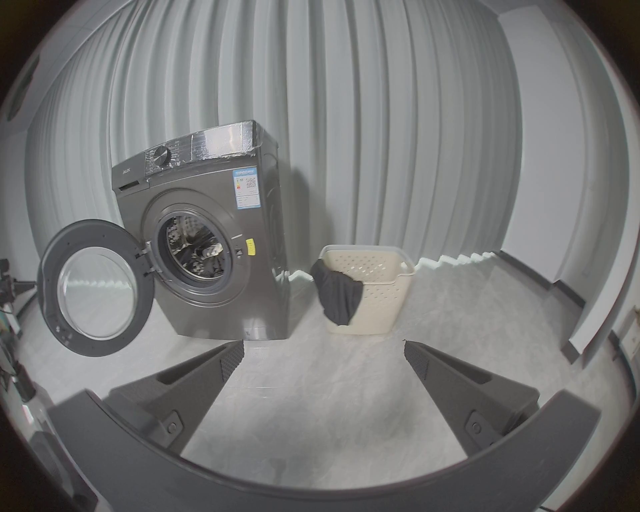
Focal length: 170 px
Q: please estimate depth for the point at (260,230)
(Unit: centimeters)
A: 49.3 centimeters
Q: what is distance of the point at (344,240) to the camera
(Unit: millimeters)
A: 1149 millimeters
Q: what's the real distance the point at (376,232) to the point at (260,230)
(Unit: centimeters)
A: 85.6 centimeters
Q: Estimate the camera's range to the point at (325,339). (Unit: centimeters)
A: 75.5 centimeters
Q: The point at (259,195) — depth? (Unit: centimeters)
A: 44.8 centimeters
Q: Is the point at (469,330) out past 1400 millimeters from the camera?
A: No
